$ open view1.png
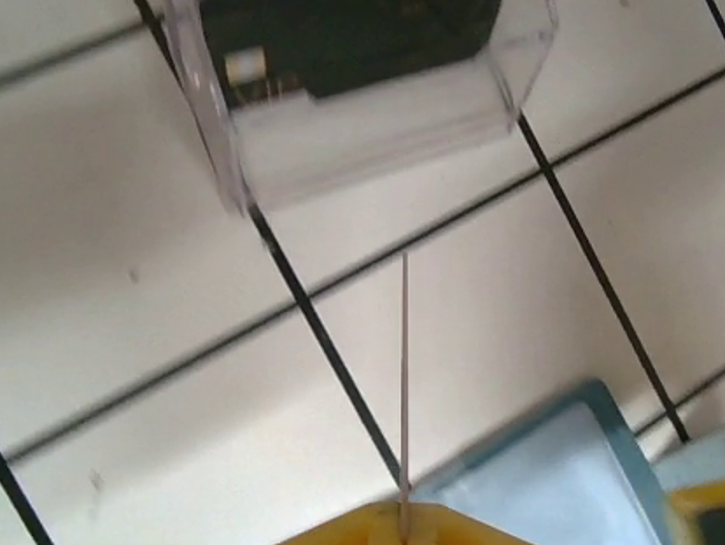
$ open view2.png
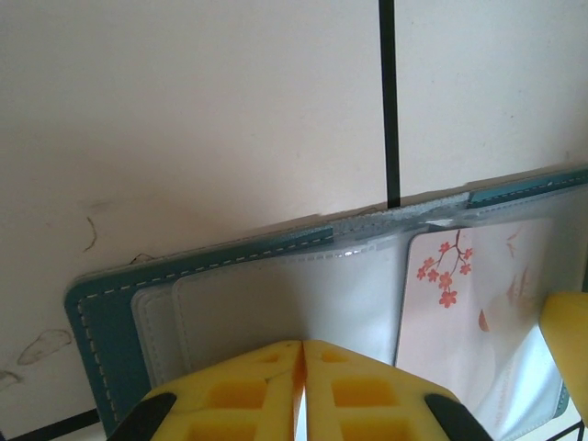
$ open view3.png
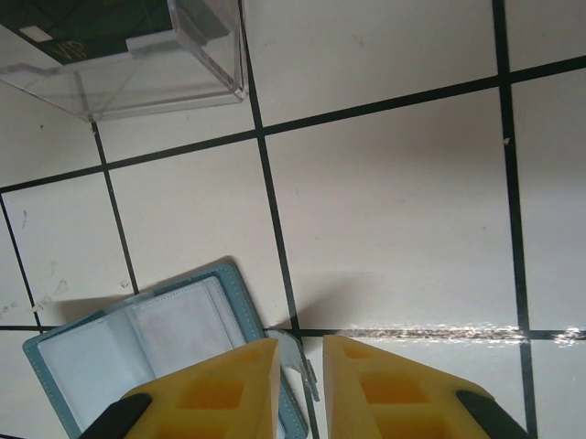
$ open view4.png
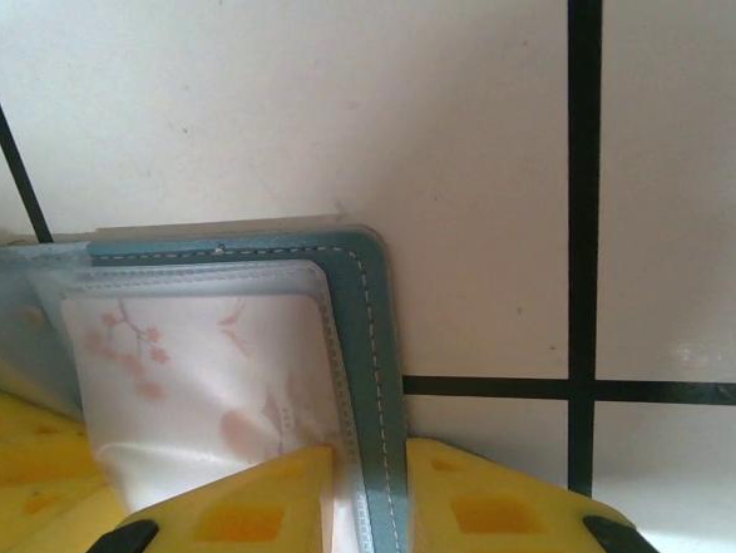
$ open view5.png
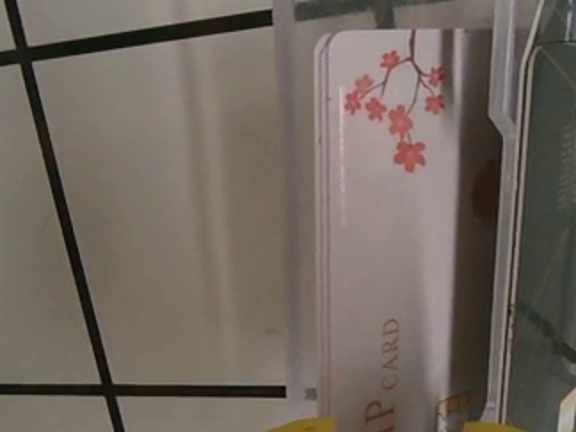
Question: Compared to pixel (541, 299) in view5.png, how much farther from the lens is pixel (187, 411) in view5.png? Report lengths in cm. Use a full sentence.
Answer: The extra depth of pixel (187, 411) in view5.png over pixel (541, 299) in view5.png is 9.6 centimetres.

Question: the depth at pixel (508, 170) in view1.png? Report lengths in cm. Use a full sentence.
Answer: Seen from the camera, pixel (508, 170) in view1.png lies at a depth of 24.4 centimetres.

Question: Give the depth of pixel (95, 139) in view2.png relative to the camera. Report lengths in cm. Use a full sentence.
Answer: Along the camera's viewing axis, pixel (95, 139) in view2.png is 6.6 centimetres out.

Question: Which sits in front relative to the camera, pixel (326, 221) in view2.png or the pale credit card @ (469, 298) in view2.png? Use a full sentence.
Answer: Of pixel (326, 221) in view2.png and the pale credit card @ (469, 298) in view2.png, the camera is closer to pixel (326, 221) in view2.png.

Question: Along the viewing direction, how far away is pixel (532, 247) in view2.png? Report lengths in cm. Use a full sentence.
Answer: The estimated depth of pixel (532, 247) in view2.png from the camera is 11.5 centimetres.

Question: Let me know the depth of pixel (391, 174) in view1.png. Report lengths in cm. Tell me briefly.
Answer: The depth of pixel (391, 174) in view1.png is 23.4 centimetres.

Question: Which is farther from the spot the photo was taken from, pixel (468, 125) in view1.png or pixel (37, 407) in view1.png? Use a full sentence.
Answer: Between pixel (468, 125) in view1.png and pixel (37, 407) in view1.png, the more distant from the lens is pixel (468, 125) in view1.png.

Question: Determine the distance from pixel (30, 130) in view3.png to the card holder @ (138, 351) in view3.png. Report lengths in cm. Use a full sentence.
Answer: The segment joining pixel (30, 130) in view3.png and the card holder @ (138, 351) in view3.png has a length of 15.0 centimetres.

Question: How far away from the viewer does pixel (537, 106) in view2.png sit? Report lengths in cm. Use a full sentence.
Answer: The camera's distance to pixel (537, 106) in view2.png comes out to 10.2 centimetres.

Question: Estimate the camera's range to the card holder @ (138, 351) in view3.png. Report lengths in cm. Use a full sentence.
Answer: Looking through the camera, the card holder @ (138, 351) in view3.png is about 21.4 centimetres away.

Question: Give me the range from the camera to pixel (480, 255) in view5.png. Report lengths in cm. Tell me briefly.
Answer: The depth of pixel (480, 255) in view5.png is 12.2 centimetres.

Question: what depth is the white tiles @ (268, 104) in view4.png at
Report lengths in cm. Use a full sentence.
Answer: From where the picture was taken, the white tiles @ (268, 104) in view4.png is about 7.6 centimetres away.

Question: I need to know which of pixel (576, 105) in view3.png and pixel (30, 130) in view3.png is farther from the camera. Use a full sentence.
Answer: Between pixel (576, 105) in view3.png and pixel (30, 130) in view3.png, the one lying at greater depth is pixel (30, 130) in view3.png.

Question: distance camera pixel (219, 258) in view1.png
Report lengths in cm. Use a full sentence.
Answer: The camera sees pixel (219, 258) in view1.png at a depth of 21.9 centimetres.

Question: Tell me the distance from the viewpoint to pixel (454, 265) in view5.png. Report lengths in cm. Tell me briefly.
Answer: Pixel (454, 265) in view5.png is at a depth of 12.1 centimetres.

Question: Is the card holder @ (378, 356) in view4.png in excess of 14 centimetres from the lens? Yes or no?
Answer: No

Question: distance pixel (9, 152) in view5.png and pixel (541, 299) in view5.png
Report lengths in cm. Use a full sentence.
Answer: Pixel (541, 299) in view5.png lies at a distance from pixel (9, 152) in view5.png of about 15.5 centimetres.

